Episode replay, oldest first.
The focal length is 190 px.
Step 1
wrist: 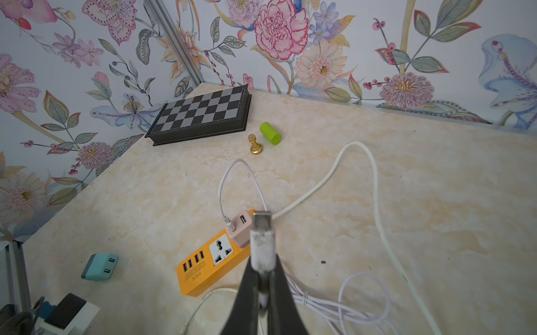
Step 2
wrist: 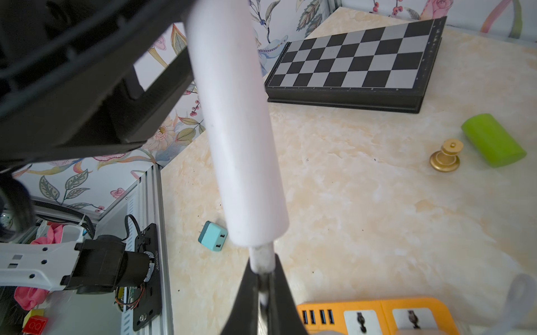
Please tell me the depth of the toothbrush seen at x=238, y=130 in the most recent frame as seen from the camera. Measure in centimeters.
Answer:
6.6 cm.
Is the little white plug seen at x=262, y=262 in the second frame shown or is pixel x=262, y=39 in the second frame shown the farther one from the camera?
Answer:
Pixel x=262, y=39 in the second frame shown.
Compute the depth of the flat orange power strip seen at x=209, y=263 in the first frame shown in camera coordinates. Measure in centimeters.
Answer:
29.7 cm.
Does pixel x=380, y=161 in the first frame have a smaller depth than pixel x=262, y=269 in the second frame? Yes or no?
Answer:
No.
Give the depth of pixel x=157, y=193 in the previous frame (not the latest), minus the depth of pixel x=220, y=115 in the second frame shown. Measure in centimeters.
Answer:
40.2 cm.
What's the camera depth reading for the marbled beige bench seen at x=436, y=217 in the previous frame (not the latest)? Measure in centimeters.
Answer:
27.5 cm.
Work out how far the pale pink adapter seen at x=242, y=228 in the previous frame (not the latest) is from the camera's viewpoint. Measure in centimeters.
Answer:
26.7 cm.
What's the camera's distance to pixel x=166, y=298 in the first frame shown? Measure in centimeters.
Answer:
31.4 cm.
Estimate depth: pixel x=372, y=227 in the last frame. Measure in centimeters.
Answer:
26.3 cm.
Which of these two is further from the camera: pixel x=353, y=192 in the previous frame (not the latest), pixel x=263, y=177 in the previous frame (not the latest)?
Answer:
Pixel x=263, y=177 in the previous frame (not the latest).
